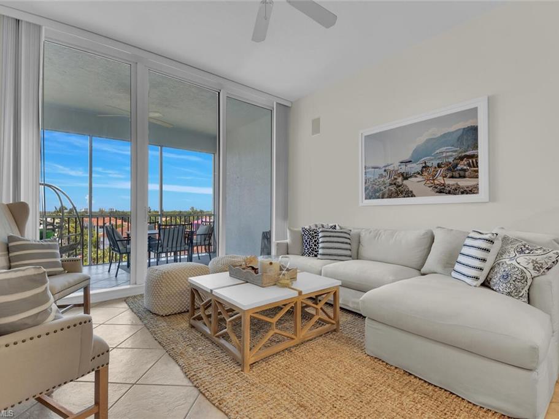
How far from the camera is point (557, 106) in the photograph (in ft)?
7.22

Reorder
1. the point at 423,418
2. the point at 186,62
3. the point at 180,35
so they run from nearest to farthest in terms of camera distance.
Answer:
the point at 423,418 < the point at 180,35 < the point at 186,62

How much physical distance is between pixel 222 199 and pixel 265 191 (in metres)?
0.93

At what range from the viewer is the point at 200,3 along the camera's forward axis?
2542mm

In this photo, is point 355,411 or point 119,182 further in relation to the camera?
point 119,182

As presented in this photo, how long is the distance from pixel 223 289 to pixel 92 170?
2570mm

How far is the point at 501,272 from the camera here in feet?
5.85

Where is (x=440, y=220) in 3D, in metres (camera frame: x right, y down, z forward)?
(1.73, 0.12, 2.91)

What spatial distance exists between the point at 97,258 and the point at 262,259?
2.59m

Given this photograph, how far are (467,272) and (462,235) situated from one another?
0.55 metres

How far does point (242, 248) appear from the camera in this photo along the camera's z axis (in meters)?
4.46

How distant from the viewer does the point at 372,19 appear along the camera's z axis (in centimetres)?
270

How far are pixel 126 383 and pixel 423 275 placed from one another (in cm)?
246

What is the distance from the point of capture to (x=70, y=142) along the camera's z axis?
3246mm

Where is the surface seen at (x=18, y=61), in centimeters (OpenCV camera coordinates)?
(-249, -142, 267)

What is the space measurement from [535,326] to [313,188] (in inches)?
130

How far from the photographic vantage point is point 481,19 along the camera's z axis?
2610 mm

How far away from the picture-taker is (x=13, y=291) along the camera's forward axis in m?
0.95

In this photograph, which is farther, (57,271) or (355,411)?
(57,271)

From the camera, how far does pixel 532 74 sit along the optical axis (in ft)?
7.62

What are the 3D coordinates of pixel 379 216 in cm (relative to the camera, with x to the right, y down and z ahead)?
(128, 9, 348)

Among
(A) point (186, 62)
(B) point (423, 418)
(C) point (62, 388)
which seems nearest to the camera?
(B) point (423, 418)

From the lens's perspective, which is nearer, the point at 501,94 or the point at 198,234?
the point at 501,94
